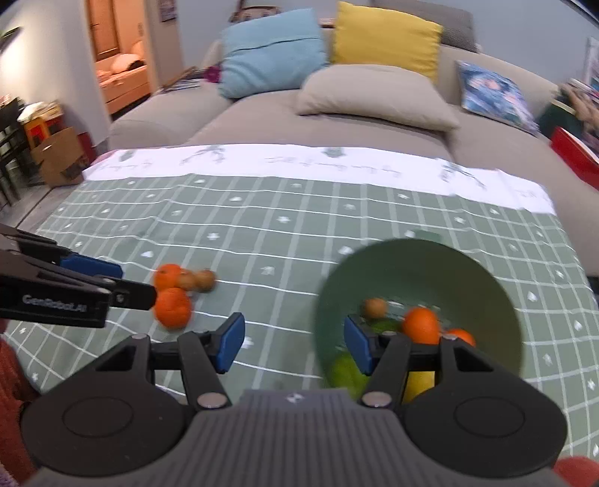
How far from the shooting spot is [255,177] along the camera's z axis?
51.2 cm

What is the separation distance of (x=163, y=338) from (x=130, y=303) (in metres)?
0.153

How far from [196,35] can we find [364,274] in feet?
5.256

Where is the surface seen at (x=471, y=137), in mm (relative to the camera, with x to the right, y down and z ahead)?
(508, -335, 649)

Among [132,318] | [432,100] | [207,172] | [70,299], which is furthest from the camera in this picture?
[432,100]

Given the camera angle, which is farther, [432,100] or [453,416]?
[432,100]

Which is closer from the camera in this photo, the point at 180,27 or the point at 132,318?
the point at 132,318

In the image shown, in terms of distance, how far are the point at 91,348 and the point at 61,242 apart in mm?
296

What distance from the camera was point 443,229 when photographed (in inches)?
15.41

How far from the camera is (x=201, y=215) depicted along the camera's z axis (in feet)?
1.431

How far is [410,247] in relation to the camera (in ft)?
0.884

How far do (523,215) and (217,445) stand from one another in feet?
1.974

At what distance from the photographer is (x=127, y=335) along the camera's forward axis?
11.17 inches

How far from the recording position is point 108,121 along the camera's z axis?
69.62 inches

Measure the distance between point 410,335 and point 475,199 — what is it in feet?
1.177

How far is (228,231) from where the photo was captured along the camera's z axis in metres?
0.405

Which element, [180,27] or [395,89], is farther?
[180,27]

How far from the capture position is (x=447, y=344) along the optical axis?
0.267ft

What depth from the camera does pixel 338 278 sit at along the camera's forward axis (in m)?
0.254

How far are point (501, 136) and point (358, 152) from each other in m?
0.547

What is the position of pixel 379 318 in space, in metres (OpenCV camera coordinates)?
(0.085, 0.067, 0.275)

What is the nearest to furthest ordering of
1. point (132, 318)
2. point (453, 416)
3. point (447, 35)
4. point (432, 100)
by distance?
point (453, 416) < point (132, 318) < point (432, 100) < point (447, 35)

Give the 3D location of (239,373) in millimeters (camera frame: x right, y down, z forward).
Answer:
(-57, 120, 260)
